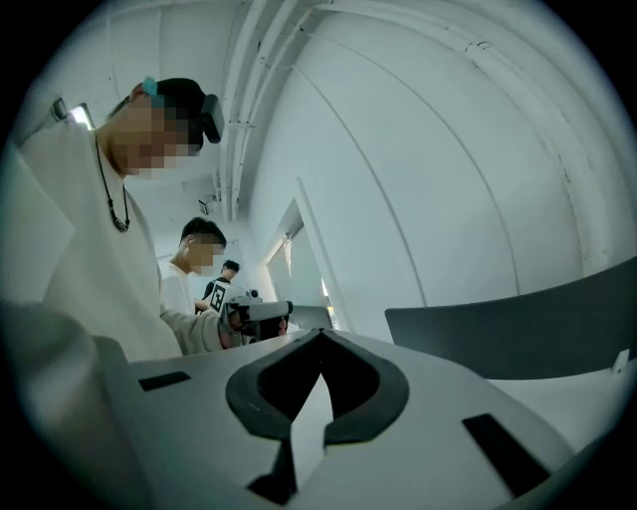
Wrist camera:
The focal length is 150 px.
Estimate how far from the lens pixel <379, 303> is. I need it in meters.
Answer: 0.618 meters
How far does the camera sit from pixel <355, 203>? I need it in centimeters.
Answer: 62.0 centimeters
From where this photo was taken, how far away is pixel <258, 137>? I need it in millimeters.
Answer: 1420 millimeters
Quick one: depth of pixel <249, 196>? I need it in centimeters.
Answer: 235.1 centimeters
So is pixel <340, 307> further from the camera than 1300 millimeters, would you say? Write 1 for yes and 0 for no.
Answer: 0
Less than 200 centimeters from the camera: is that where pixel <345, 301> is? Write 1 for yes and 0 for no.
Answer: 1
